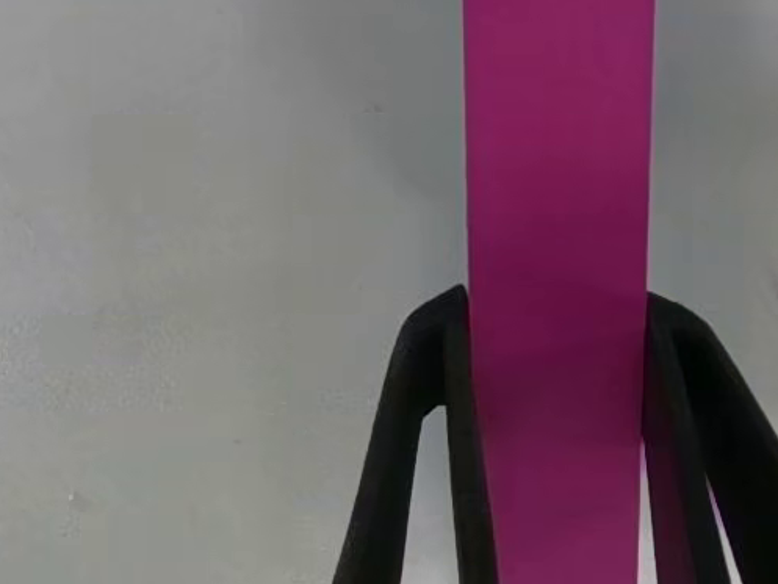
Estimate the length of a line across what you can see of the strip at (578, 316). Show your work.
Physical size ≈ 1.9 cm
Endpoints: (471, 316), (644, 316)
Apparent size = 644 - 471 = 173 px
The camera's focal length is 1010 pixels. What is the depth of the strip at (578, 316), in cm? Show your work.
Distance = focal length * physical size / apparent size = 1010 * 1.9 / 173 = 11.1 cm
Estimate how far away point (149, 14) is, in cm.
12.5
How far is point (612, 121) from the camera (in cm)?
10.5
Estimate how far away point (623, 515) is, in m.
0.122
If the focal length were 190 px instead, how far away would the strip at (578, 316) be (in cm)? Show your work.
Distance = focal length * physical size / apparent size = 190 * 1.9 / 173 = 2.1 cm
